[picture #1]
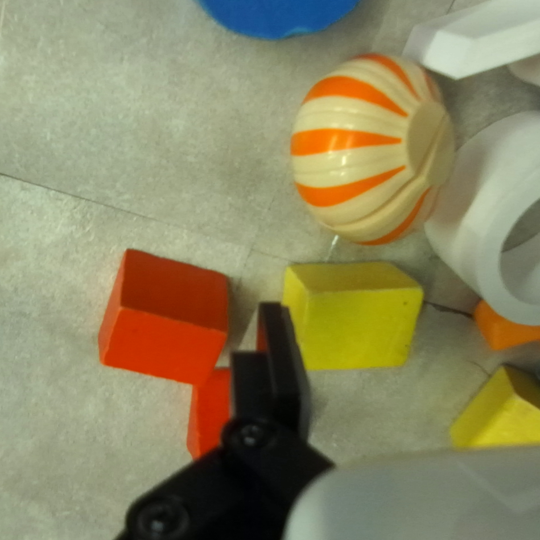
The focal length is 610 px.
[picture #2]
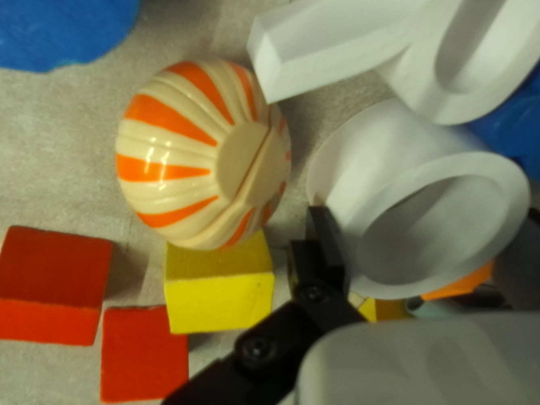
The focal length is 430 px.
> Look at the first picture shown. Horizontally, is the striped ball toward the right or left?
Right
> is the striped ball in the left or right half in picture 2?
Left
